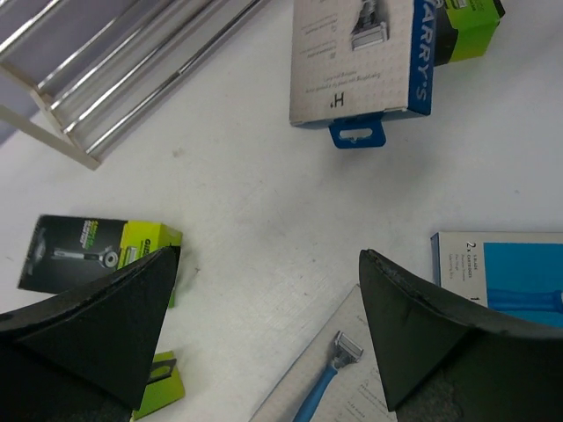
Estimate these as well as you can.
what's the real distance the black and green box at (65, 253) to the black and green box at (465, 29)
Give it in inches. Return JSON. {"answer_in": 21.1}
